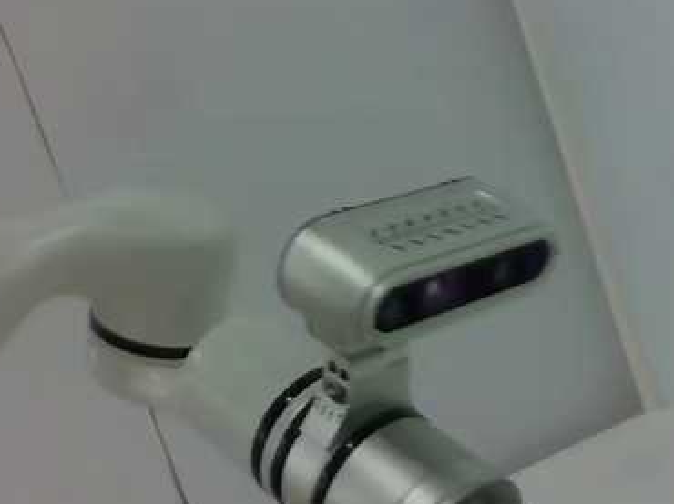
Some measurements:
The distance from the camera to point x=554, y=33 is 896 mm.
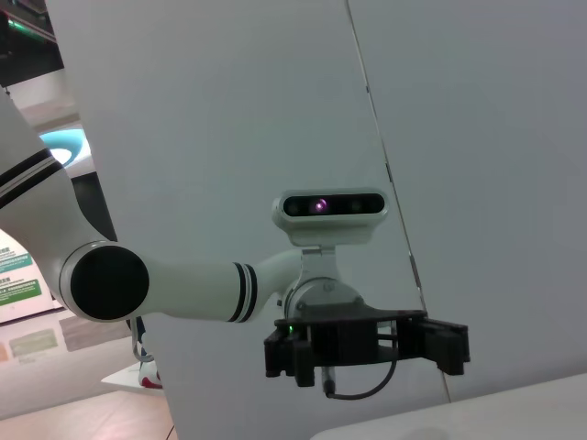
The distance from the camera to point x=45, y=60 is 3979 mm.
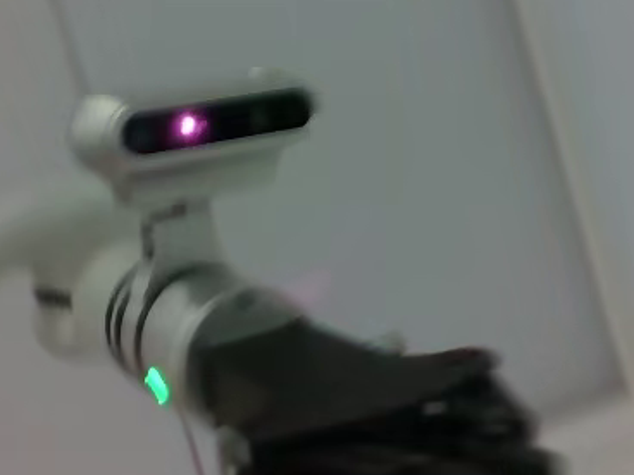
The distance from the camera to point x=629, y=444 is 872 mm.
